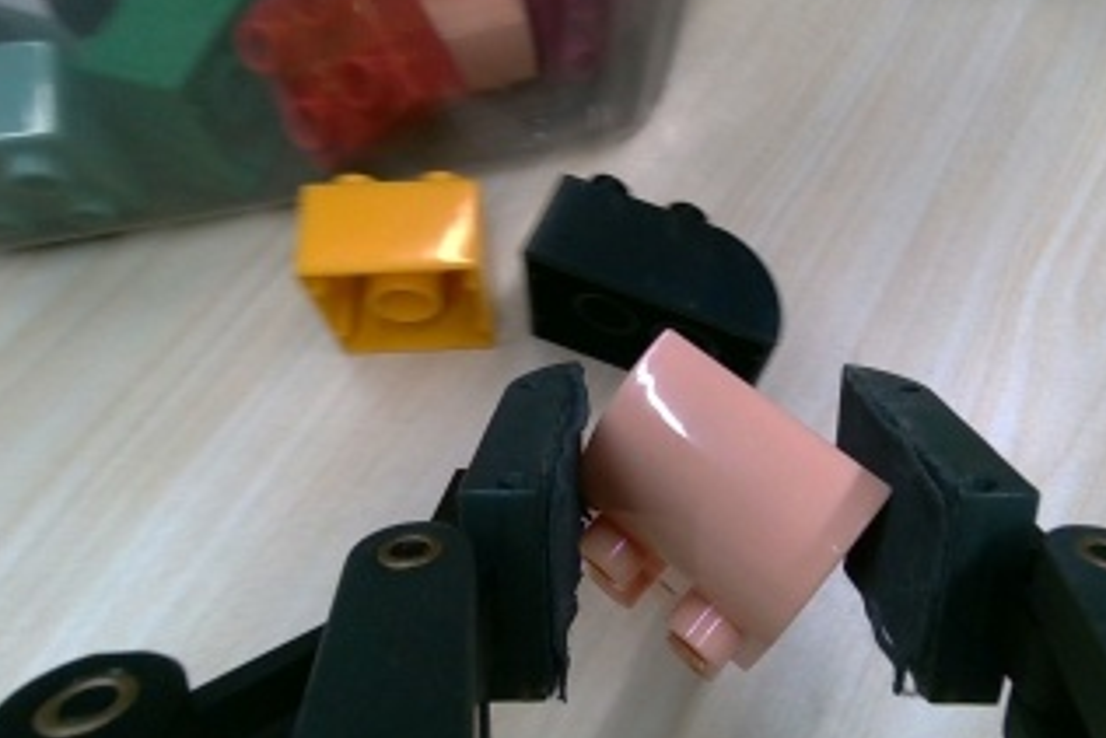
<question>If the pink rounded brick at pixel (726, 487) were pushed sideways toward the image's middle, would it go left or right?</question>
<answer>left</answer>
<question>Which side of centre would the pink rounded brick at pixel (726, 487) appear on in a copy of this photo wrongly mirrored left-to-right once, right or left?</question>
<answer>left</answer>
